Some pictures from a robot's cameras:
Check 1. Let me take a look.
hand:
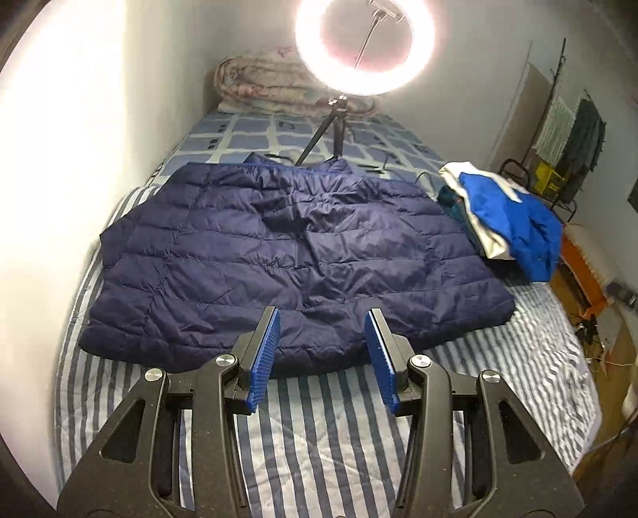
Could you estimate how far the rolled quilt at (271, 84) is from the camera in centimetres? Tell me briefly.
I'd estimate 77 cm.
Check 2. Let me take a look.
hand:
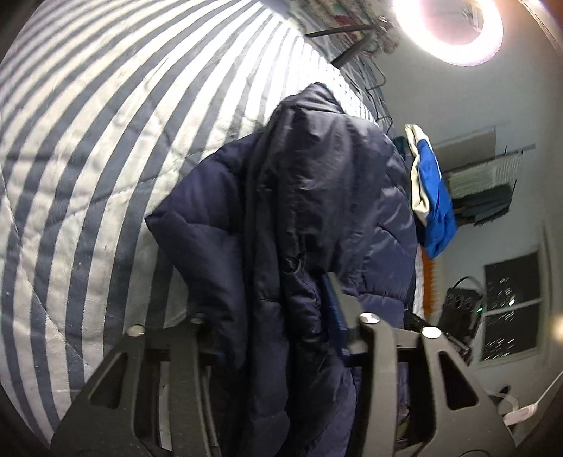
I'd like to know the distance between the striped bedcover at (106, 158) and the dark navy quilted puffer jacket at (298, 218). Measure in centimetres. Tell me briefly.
The distance is about 13 cm.
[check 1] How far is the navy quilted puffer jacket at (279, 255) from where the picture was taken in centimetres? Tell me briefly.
It's roughly 32 cm from the lens.
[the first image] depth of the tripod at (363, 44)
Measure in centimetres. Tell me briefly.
Roughly 31 cm from the viewpoint.
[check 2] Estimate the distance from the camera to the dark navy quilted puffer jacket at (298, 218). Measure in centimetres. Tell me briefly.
Around 12 cm.
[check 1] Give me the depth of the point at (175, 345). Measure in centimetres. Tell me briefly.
19 cm, roughly.
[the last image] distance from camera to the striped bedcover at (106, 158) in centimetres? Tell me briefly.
Roughly 10 cm from the viewpoint.
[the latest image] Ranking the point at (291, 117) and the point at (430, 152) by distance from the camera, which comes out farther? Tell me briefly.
The point at (430, 152).
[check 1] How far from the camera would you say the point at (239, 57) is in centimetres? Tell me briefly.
Maybe 66 cm.
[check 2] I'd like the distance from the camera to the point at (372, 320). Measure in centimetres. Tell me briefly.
I'd estimate 7 cm.
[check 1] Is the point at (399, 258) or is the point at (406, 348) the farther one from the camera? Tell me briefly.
The point at (399, 258), I'd say.
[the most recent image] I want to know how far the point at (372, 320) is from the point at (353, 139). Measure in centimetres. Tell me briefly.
Just about 12 cm.
